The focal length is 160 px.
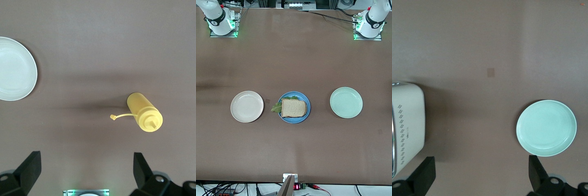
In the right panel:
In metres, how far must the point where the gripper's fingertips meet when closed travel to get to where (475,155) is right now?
0.439

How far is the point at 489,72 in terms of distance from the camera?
0.520 metres

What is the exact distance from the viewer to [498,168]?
0.580m

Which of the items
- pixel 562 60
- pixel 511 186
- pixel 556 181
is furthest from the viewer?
pixel 511 186

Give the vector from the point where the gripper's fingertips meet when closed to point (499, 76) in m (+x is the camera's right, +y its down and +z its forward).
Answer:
(0.039, -0.134, 0.356)

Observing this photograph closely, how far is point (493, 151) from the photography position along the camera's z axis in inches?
22.36

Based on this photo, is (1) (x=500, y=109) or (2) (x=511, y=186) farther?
(2) (x=511, y=186)

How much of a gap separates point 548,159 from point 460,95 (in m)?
0.387

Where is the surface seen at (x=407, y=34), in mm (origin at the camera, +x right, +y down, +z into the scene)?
(-267, -206, 514)

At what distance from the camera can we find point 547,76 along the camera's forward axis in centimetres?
51.1

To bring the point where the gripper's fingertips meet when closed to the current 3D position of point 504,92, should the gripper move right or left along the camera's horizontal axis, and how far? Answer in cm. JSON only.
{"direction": "right", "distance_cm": 5.7}

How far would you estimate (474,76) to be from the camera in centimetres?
52.6

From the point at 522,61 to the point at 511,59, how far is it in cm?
3.5

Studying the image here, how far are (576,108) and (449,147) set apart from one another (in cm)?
46.2

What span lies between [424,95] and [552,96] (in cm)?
43.1

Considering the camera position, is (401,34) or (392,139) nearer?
(392,139)

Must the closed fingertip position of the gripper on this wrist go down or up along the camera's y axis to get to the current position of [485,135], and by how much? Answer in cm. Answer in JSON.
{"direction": "down", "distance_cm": 7.0}

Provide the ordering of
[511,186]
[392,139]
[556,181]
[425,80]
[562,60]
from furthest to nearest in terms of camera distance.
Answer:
[511,186]
[425,80]
[562,60]
[392,139]
[556,181]

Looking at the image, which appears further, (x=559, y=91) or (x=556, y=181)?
(x=559, y=91)

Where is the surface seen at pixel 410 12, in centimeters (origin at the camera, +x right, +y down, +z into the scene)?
(-25.0, -27.0, 50.2)

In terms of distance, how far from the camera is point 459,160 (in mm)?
583

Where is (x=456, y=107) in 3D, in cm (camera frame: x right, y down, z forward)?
(-11.6, 3.2, 54.7)

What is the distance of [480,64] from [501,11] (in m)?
0.173

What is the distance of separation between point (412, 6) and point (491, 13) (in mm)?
249

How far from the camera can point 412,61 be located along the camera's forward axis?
52.8cm

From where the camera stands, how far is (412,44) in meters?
0.519

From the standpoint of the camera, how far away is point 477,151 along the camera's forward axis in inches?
22.53
